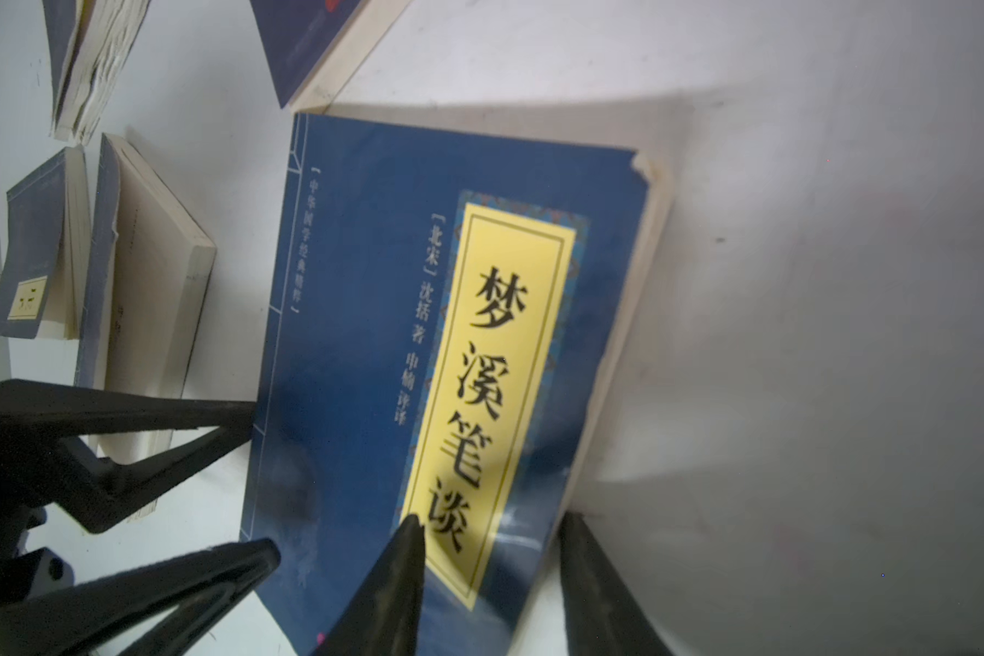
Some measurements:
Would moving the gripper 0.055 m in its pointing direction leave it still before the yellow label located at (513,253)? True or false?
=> False.
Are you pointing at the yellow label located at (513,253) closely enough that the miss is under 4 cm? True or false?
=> False.
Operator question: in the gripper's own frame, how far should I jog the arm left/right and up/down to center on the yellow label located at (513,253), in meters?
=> Right 0.007 m, then up 0.063 m.
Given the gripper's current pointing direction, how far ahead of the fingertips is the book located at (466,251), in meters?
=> 0.029 m.
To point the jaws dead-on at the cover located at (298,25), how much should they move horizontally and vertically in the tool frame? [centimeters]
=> Left 6.4 cm, then up 11.8 cm.
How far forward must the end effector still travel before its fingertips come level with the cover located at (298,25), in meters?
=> 0.092 m.
